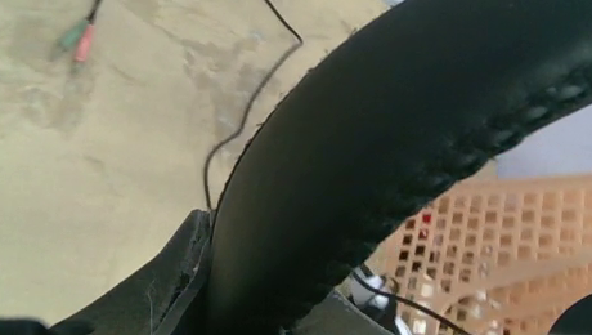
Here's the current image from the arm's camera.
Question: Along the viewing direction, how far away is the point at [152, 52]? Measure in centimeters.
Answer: Roughly 48.6 cm.

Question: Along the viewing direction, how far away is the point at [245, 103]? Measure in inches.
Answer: Approximately 22.1 in.

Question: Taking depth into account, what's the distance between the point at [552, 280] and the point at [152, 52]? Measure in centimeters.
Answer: ~46.5 cm

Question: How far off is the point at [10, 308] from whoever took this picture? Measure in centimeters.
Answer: Estimated at 38.7 cm.

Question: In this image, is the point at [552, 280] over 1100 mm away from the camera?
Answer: no

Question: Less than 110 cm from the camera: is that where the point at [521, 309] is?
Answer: yes

